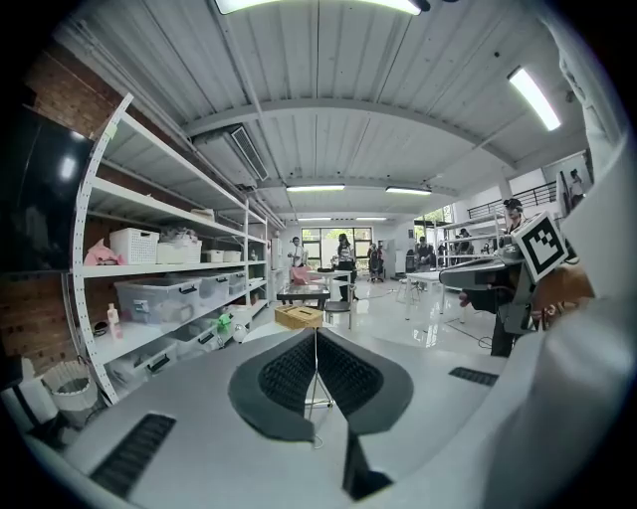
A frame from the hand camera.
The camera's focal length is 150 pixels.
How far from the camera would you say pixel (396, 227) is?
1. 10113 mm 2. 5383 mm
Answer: 2
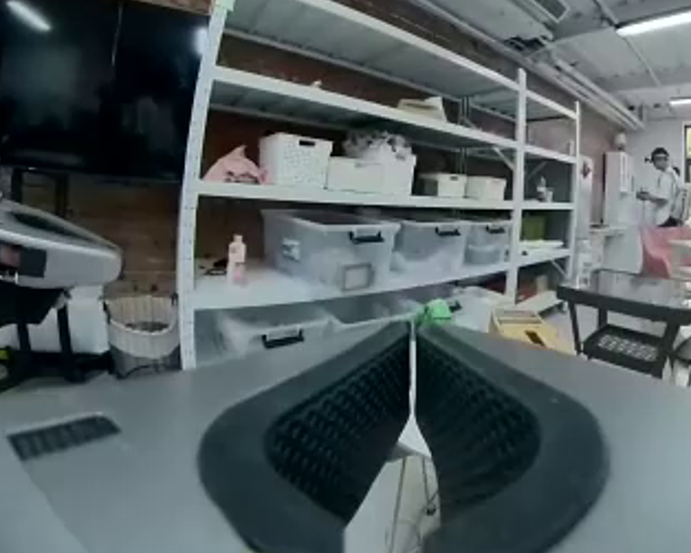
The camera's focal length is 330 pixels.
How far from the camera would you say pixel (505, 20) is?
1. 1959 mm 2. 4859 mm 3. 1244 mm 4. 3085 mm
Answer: 1
